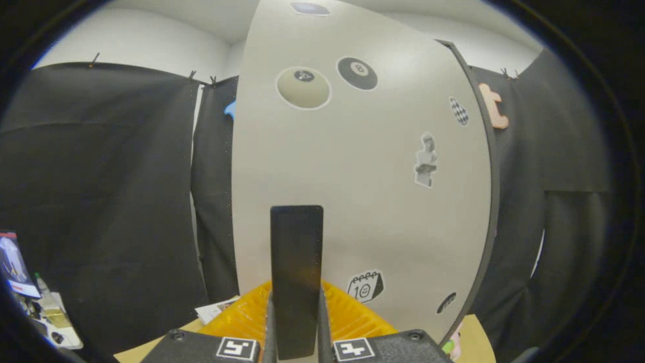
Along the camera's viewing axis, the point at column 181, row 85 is 0.836 m out.
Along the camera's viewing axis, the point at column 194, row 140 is 0.959 m out.
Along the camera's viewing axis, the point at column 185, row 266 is 0.796 m out.
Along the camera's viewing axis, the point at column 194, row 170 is 0.939 m out.
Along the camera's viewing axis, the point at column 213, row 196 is 0.912 m out.
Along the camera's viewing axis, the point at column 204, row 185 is 0.925 m out.
